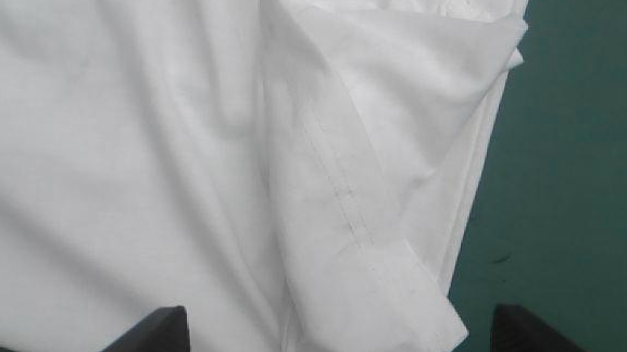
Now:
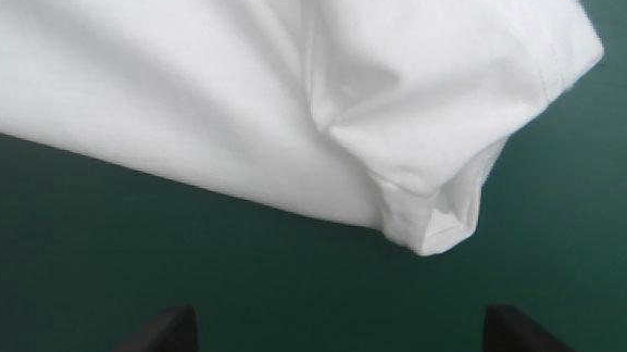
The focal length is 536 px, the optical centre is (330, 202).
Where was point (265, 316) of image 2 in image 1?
out of view
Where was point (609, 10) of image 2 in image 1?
[471, 302]
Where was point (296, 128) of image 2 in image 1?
out of view
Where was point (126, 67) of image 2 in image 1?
hidden
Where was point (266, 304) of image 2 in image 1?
out of view
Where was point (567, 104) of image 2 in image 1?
out of view
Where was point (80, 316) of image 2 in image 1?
out of view
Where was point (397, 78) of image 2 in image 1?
out of view
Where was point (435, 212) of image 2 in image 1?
out of view
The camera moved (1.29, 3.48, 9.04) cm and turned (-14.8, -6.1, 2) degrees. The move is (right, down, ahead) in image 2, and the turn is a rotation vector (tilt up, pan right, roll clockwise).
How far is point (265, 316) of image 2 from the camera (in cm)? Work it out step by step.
Same point in image 1: out of view, so can't triangulate
Depth: about 20.5 cm
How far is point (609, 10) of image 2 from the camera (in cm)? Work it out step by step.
Same point in image 1: (471, 302)
Lens distortion: small
Corrected for the turn = (471, 302) rotated by (14.8, 6.1, -2) degrees = (533, 157)
Shift in y = 157 - 10 = 147 px
Pixels from centre = 157 - 202 = -45 px
Depth = (focal length * move down - pixels from centre * move ahead) / shift = (536 * 3.48 - (-45) * 9.04) / 147 = (1865.28 - (-406.8)) / 147 = 2272.08 / 147 = 15.5 cm
